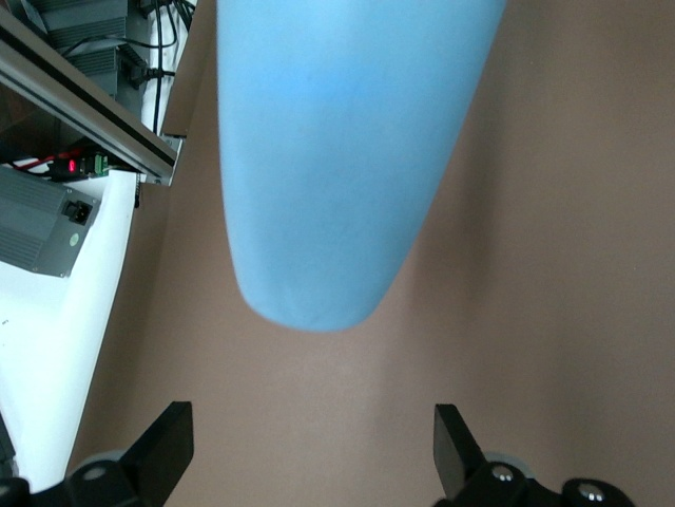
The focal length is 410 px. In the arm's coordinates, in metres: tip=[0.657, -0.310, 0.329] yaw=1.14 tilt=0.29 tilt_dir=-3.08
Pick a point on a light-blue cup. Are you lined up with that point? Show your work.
Light-blue cup: at (345, 95)
Spot straight below the gripper: (373, 356)
Offset right in the image ≈ 0.023 m, after correcting for the viewing angle (in raw pixels, the point is left of the landing spot)
Offset up in the image ≈ 0.098 m
Image right, in the arm's axes = (cos(yaw), sin(yaw)) = (cos(1.14), sin(1.14)) = (0.418, 0.909)
Image up, in the arm's axes = (-sin(yaw), cos(yaw)) = (-0.909, 0.418)
Move = offset right * image right + offset up * image up = 0.023 * (0.418, 0.909) + 0.098 * (-0.909, 0.418) = (-0.079, 0.062) m
Goal = tip + move = (0.657, -0.310) + (-0.079, 0.062) = (0.578, -0.248) m
Distance to move = sqrt((-0.079)^2 + 0.062^2) = 0.100 m
Lined up (within 0.02 m)? 0.100 >= 0.02, so no
